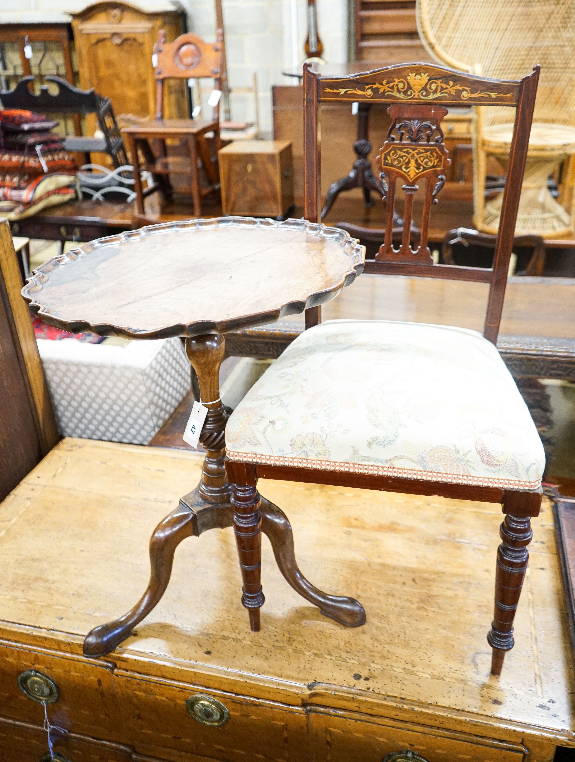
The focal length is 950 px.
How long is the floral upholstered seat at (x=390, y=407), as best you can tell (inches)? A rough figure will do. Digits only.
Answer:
17
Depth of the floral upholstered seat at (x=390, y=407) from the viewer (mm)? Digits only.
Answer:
1418
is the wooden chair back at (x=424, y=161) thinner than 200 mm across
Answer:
No
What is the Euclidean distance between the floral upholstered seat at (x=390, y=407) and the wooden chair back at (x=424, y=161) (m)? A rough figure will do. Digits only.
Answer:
0.51
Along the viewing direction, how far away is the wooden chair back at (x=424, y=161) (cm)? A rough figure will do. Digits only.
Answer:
168
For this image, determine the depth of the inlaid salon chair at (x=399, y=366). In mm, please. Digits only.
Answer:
1504
